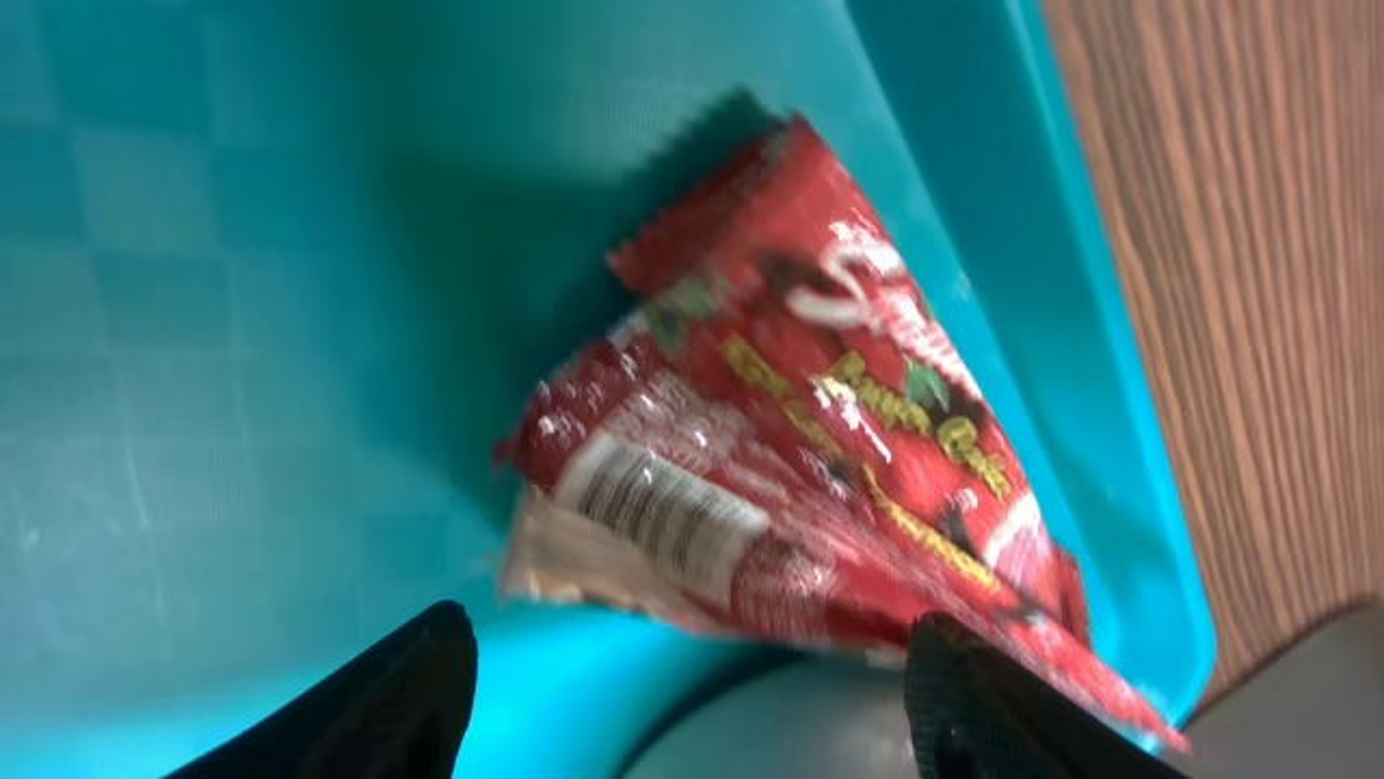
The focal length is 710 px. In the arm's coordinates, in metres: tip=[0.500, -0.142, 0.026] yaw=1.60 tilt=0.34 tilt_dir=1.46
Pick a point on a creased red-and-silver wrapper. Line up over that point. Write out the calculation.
Creased red-and-silver wrapper: pixel (762, 453)
Spot straight below the gripper: (688, 640)
Error right in the picture ≈ 0.010 m
Error up in the picture ≈ 0.028 m
Picture right, in the arm's axes = (cos(yaw), sin(yaw)) = (cos(1.60), sin(1.60)) = (-0.029, 1.000)
Picture up, in the arm's axes = (-sin(yaw), cos(yaw)) = (-1.000, -0.029)
Move = error right × picture right + error up × picture up = 0.010 × (-0.029, 1.000) + 0.028 × (-1.000, -0.029) = (-0.028, 0.009) m
Goal = tip + move = (0.500, -0.142) + (-0.028, 0.009) = (0.472, -0.133) m
Distance to move = √((-0.028)² + 0.009²) = 0.029 m
Lined up already (within 0.02 m)? 0.029 ≥ 0.02, so no
